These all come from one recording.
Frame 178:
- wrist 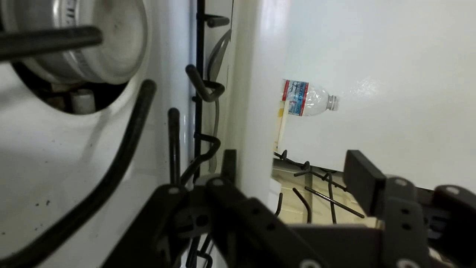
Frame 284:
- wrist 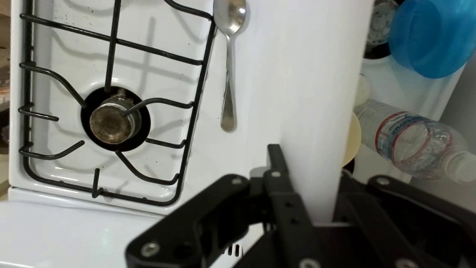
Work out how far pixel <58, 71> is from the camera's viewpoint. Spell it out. thirty-nine centimetres
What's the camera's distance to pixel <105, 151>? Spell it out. forty-two centimetres
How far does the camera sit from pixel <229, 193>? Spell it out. eleven centimetres
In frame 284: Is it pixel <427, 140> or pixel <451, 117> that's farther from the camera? pixel <451, 117>
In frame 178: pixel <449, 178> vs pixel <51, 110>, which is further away pixel <449, 178>
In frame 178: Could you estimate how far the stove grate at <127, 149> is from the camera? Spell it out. twelve centimetres
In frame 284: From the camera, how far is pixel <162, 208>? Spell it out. forty-three centimetres
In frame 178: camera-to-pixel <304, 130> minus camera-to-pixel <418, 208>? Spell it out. sixty centimetres
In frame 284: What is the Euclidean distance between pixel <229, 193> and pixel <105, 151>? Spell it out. thirty-seven centimetres
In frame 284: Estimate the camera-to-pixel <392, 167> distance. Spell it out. forty-four centimetres
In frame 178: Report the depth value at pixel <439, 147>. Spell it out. sixty-five centimetres
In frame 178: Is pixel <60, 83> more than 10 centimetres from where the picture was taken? yes
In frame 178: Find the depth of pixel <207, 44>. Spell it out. twenty-six centimetres
